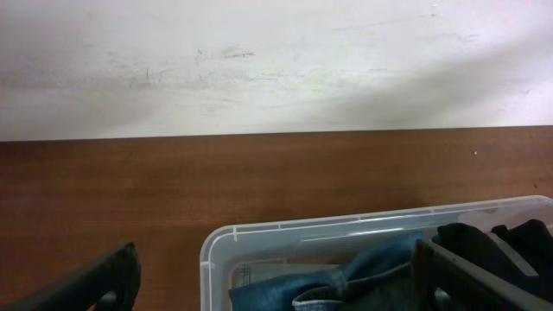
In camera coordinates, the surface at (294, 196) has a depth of 17 inches.
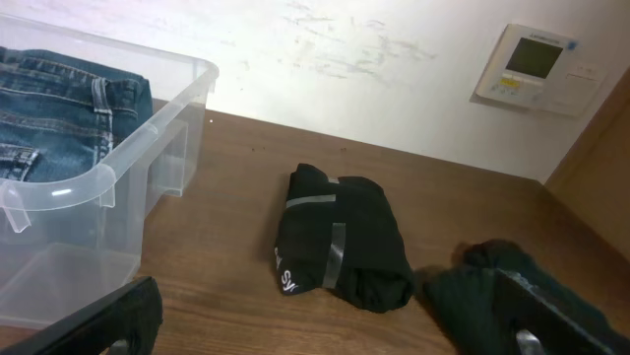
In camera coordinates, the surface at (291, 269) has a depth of 11 inches.
